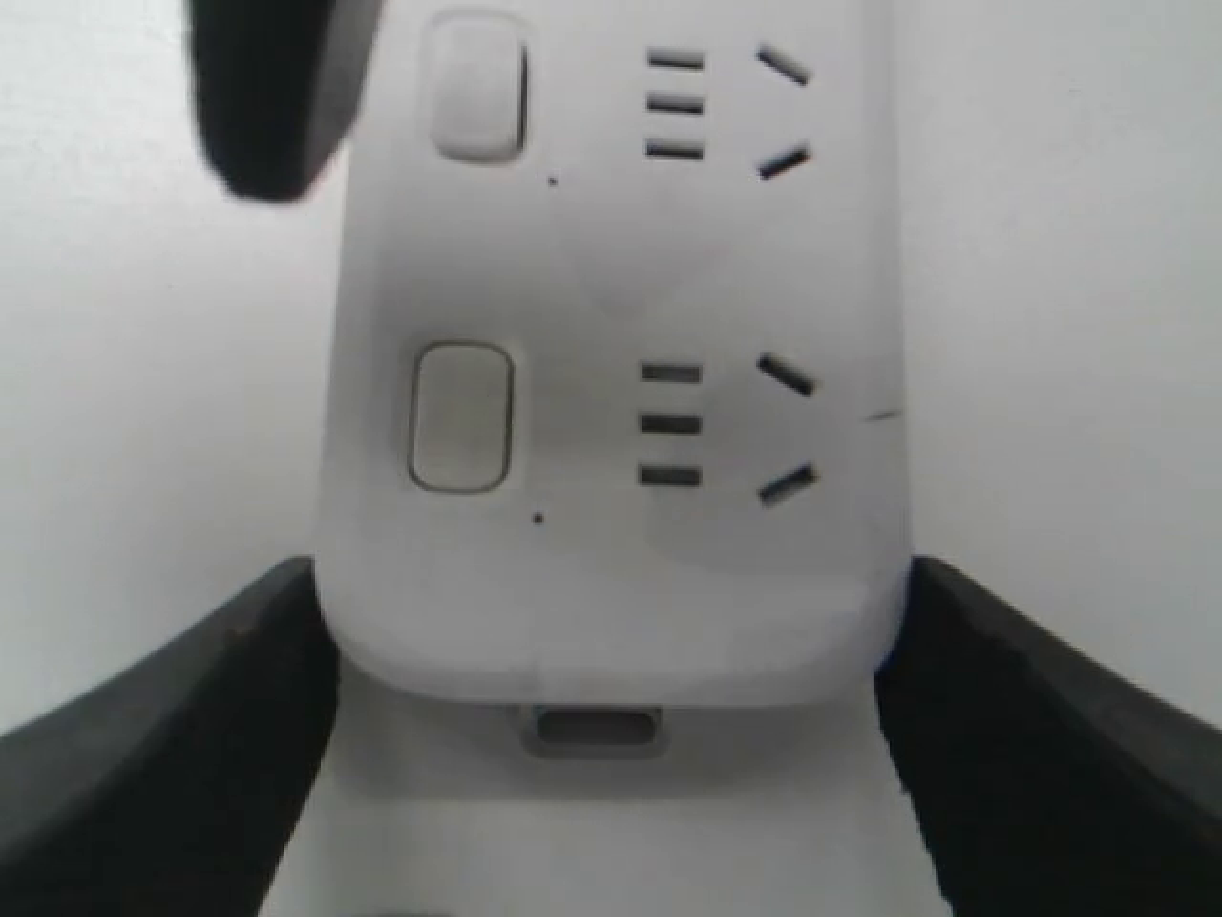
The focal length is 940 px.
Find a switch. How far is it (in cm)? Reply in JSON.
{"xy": [464, 381], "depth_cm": 10.9}
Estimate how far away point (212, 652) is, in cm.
8.9
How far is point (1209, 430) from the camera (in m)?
0.151
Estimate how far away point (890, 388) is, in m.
0.115
